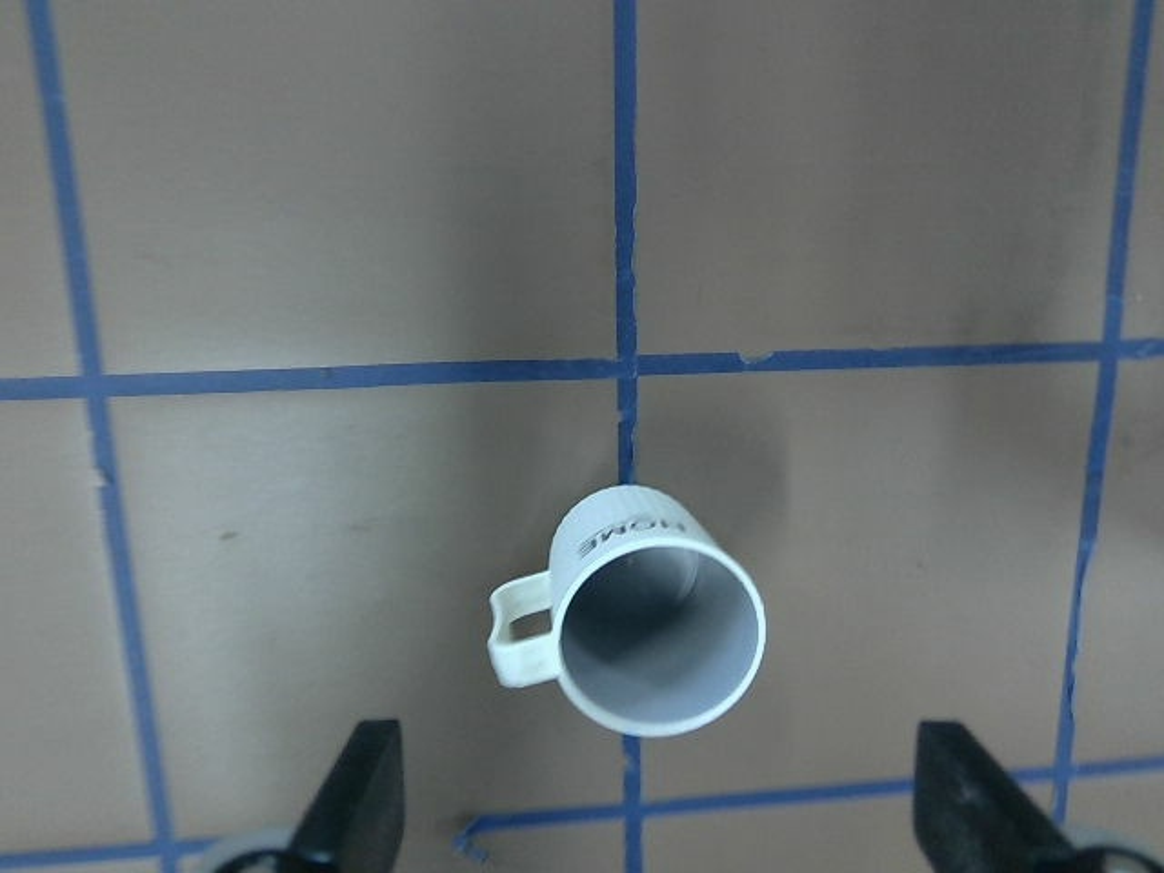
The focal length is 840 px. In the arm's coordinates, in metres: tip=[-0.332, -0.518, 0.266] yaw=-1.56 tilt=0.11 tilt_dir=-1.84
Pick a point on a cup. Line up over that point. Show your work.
Cup: pixel (641, 673)
Spot straight below the gripper: (560, 484)
Offset right in the picture: about 0.030 m
Offset up in the picture: about -0.076 m
Picture right, in the arm's axes = (cos(yaw), sin(yaw)) = (cos(-1.56), sin(-1.56)) = (0.011, -1.000)
Picture up, in the arm's axes = (-sin(yaw), cos(yaw)) = (1.000, 0.011)
Move = offset right * picture right + offset up * picture up = 0.030 * (0.011, -1.000) + (-0.076) * (1.000, 0.011) = (-0.076, -0.031) m
Goal = tip + move = (-0.332, -0.518) + (-0.076, -0.031) = (-0.408, -0.549) m
Length of the move = sqrt((-0.076)^2 + (-0.031)^2) = 0.082 m
Lined up before the move (within 0.02 m)? 0.082 >= 0.02, so no
